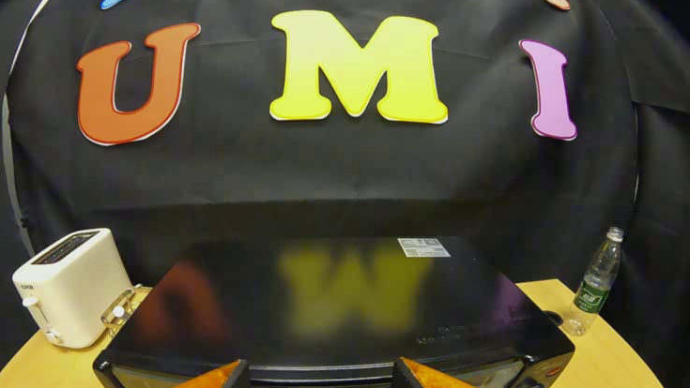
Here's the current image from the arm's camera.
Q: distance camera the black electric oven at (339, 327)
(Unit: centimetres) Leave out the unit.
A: 16.2
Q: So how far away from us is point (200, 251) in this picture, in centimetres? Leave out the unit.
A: 26.7
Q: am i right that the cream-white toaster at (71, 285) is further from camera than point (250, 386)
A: yes
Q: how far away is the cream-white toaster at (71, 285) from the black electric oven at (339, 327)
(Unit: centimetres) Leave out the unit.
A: 42.0
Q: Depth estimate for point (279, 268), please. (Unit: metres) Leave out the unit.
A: 0.236
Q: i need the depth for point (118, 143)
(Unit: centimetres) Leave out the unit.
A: 48.4
